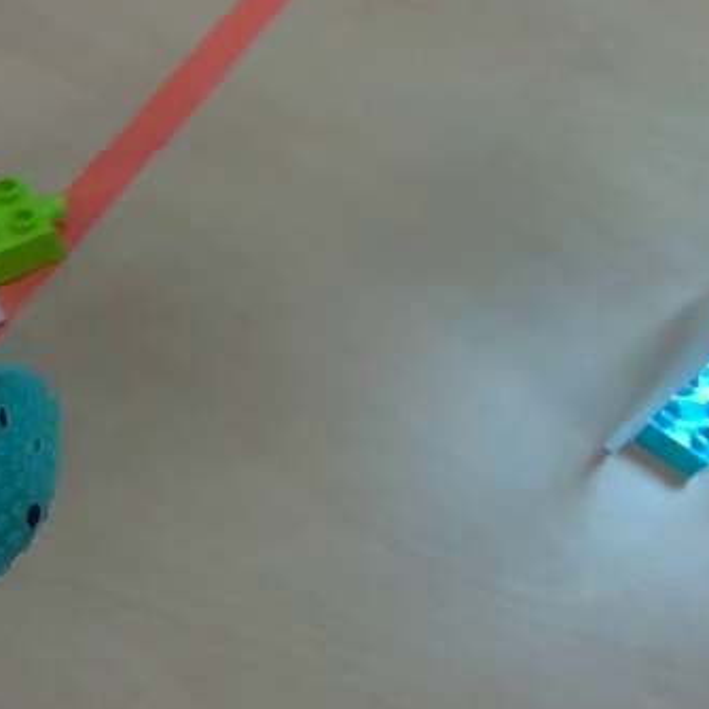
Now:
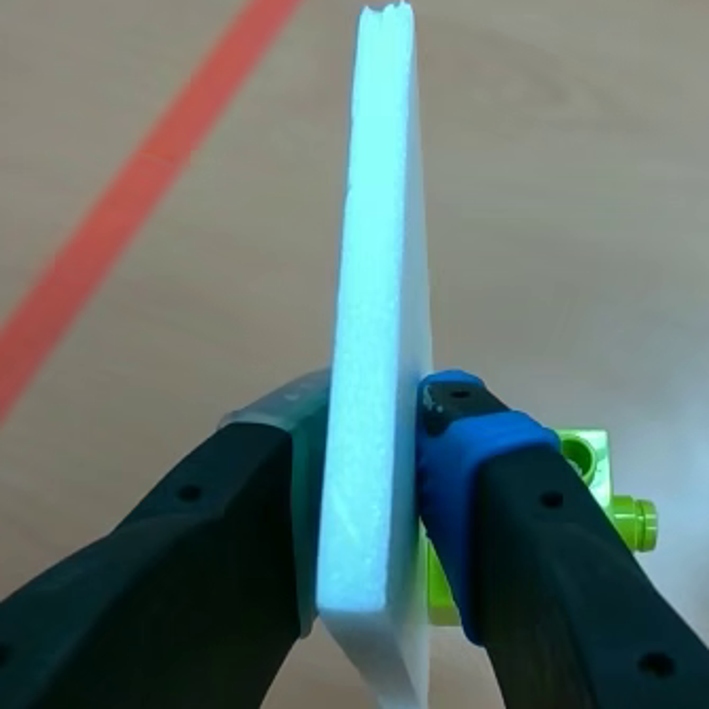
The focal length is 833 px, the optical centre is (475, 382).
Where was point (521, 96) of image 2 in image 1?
[522, 30]
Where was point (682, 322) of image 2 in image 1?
[600, 221]
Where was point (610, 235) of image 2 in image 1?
[564, 149]
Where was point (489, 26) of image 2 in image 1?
out of view
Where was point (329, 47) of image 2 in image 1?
out of view
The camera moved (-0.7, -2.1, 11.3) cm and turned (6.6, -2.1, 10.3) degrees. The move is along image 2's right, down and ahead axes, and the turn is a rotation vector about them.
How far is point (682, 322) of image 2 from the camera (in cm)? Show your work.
In image 1: (600, 221)
Lens distortion: small
Corrected for the turn = (600, 221) rotated by (-6.6, 2.1, -10.3) degrees = (607, 296)
Parallax in x = 607 - 682 = -75 px
Pixels from centre = 607 - 475 = 132 px
Depth = (focal length * move right - pixels from centre * move ahead) / parallax = (833 * (-0.7) - 132 * 11.3) / (-75) = (-583.1 - 1491.6) / (-75) = -2074.7 / (-75) = 27.7 cm
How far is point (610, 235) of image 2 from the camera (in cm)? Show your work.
In image 1: (564, 149)
Lens distortion: small
Corrected for the turn = (564, 149) rotated by (-6.6, 2.1, -10.3) degrees = (558, 234)
Parallax in x = 558 - 610 = -52 px
Pixels from centre = 558 - 475 = 83 px
Depth = (focal length * move right - pixels from centre * move ahead) / parallax = (833 * (-0.7) - 83 * 11.3) / (-52) = (-583.1 - 937.9) / (-52) = -1521 / (-52) = 29.2 cm
